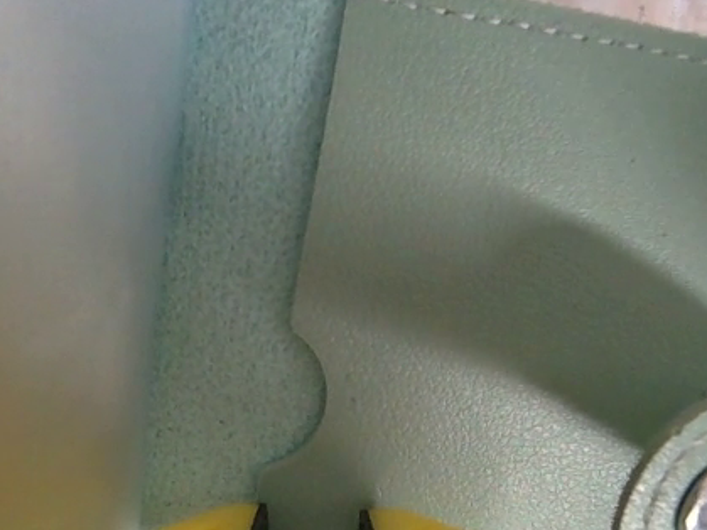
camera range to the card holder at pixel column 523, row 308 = 8.1 cm.
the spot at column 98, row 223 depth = 6.8 cm.
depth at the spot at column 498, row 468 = 8.7 cm.
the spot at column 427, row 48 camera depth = 7.2 cm.
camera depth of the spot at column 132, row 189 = 7.1 cm.
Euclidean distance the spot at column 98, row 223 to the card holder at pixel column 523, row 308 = 5.0 cm.
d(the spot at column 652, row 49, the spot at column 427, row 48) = 2.4 cm.
